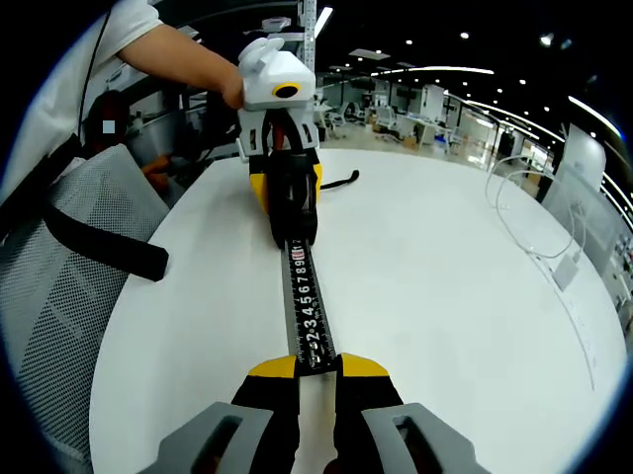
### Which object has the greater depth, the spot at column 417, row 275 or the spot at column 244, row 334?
the spot at column 417, row 275

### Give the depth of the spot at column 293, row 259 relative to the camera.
17.9 centimeters

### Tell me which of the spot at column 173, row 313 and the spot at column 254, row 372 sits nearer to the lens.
the spot at column 254, row 372

